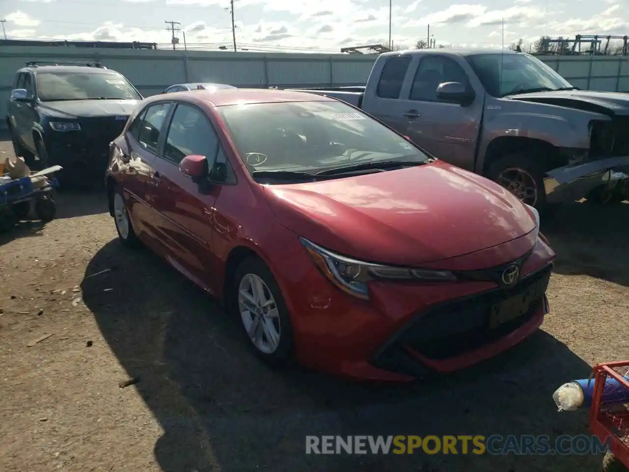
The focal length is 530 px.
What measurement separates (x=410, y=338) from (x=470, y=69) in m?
4.66

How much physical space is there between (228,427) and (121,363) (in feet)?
3.42

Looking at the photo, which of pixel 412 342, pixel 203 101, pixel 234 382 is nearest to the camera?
pixel 412 342

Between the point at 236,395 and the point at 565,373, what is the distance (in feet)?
6.38

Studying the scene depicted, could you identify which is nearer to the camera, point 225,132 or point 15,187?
point 225,132

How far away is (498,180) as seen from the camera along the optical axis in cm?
594

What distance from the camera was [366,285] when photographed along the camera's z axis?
260 centimetres

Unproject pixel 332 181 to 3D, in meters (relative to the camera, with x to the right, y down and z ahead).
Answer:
(0.11, -0.35, 3.37)

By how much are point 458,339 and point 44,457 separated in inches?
84.4

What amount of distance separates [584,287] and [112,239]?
15.8ft

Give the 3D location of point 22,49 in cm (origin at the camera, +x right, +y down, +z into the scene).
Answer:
(-1100, -703, 1984)

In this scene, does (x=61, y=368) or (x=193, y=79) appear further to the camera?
(x=193, y=79)

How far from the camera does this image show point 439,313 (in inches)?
103

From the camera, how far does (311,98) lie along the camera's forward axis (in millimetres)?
4484

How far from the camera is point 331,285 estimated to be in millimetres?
2645

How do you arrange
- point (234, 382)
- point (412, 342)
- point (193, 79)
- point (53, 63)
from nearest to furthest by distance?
point (412, 342) → point (234, 382) → point (53, 63) → point (193, 79)

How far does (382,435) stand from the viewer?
8.73 ft

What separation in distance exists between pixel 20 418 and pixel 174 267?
164cm

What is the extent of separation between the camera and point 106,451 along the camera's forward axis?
8.55 feet

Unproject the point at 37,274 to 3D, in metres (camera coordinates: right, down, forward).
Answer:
(-2.61, 0.36, 4.95)

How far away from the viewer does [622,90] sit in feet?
93.7

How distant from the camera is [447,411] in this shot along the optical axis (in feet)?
9.32

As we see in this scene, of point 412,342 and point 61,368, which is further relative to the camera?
point 61,368
